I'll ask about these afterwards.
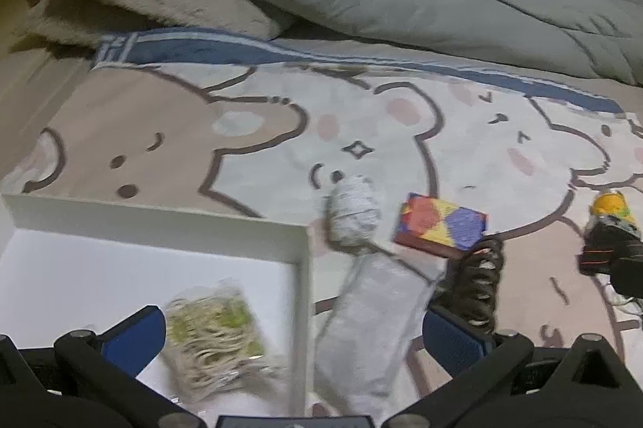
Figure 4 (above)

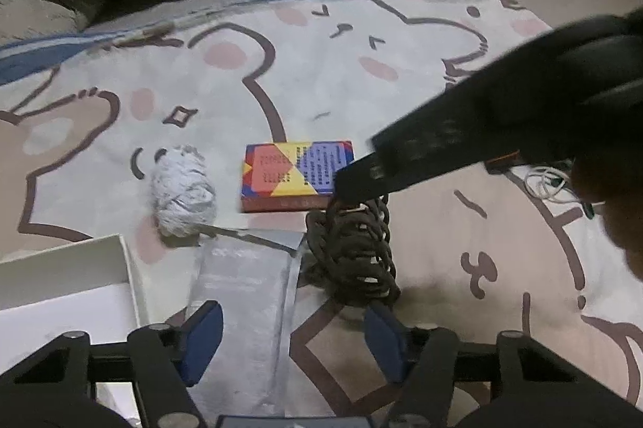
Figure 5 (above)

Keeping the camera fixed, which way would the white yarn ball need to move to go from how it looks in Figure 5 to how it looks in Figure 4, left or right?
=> right
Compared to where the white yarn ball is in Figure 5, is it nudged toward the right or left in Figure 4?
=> right
